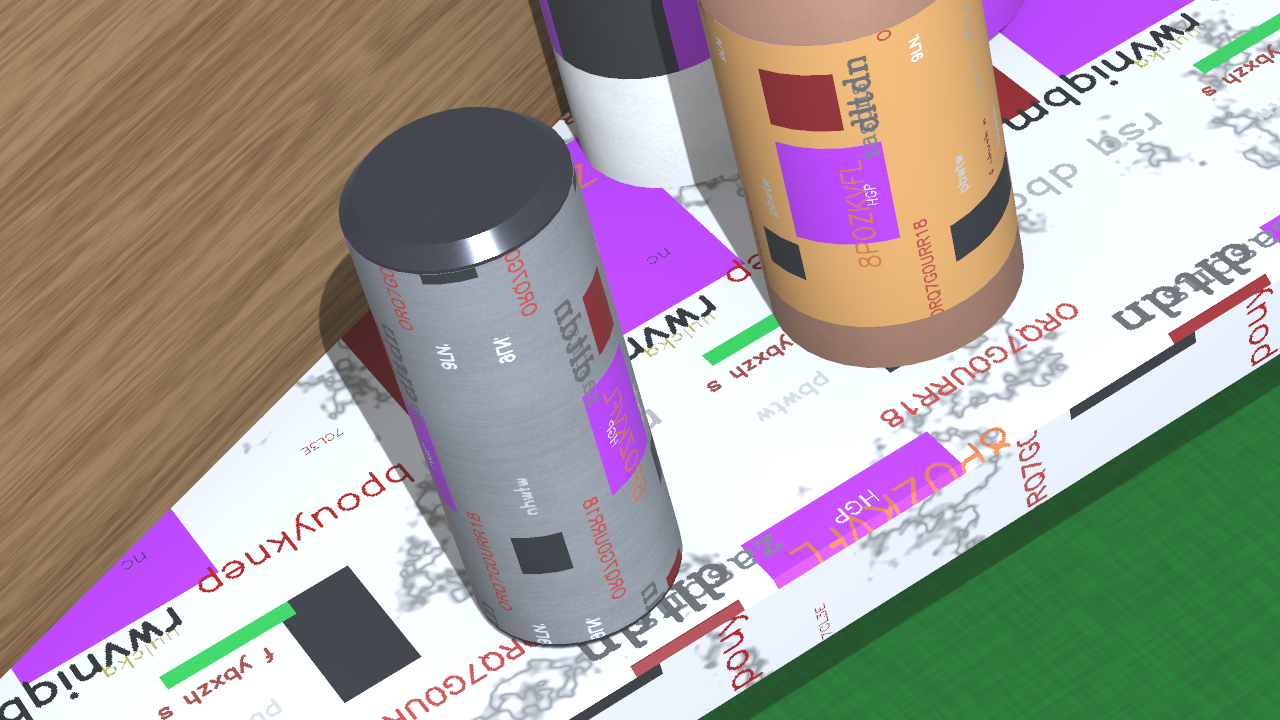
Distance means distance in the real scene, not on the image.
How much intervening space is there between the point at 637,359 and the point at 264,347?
0.099m

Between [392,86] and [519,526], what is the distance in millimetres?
165

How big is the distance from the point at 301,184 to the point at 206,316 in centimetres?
4.4

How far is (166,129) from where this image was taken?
0.787 m

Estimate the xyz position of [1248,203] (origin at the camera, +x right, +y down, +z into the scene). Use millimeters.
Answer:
(160, -41, 832)

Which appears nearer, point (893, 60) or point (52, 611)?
point (893, 60)

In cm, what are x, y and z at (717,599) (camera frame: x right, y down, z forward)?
(1.9, 5.8, 77.2)

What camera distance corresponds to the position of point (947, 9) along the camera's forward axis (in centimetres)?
75.0

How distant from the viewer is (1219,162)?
0.846 metres

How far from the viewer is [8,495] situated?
78.4 centimetres

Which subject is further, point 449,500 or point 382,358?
point 382,358

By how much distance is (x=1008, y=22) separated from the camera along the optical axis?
2.938 ft

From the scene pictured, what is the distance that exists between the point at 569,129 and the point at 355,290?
8.7 cm

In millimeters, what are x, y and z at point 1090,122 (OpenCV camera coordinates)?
(123, -65, 868)

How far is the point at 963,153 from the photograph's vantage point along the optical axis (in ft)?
2.555

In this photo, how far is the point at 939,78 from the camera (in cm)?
75.9

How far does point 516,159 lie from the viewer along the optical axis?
2.278 feet

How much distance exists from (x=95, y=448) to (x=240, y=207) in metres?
0.072

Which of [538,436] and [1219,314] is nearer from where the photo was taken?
[538,436]

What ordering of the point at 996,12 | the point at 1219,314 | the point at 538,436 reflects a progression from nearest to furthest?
the point at 538,436
the point at 1219,314
the point at 996,12

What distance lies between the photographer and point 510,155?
27.39 inches

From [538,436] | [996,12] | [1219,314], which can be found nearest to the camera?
[538,436]

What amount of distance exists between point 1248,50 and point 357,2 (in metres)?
0.247
